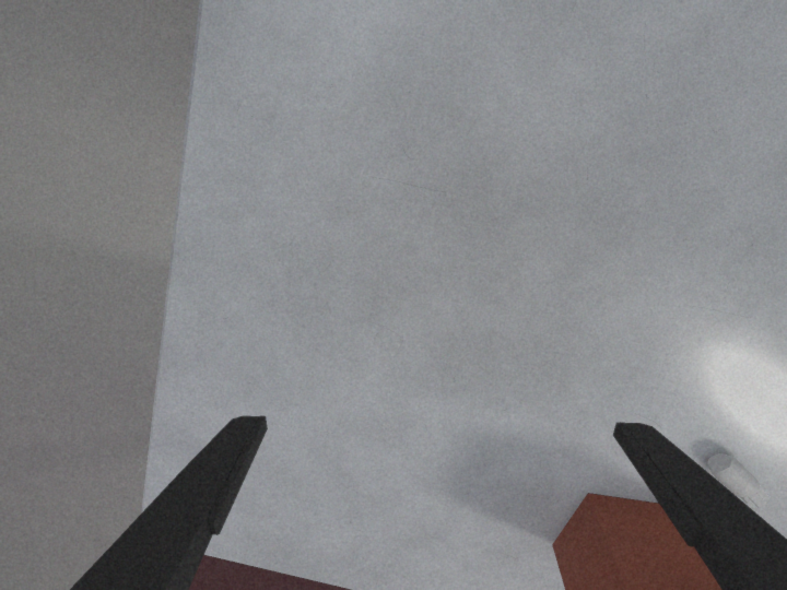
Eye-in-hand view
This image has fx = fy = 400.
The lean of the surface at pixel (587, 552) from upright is 0 degrees.
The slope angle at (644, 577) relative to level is 90 degrees.
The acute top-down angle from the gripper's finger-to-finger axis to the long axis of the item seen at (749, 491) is 42 degrees.
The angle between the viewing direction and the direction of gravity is 30 degrees.
